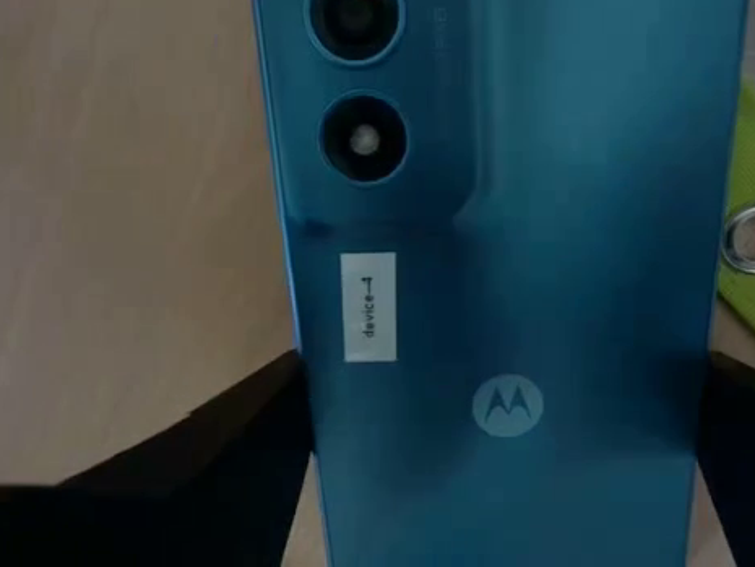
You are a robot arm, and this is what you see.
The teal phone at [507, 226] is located 4.1cm from the end effector's fingertips.
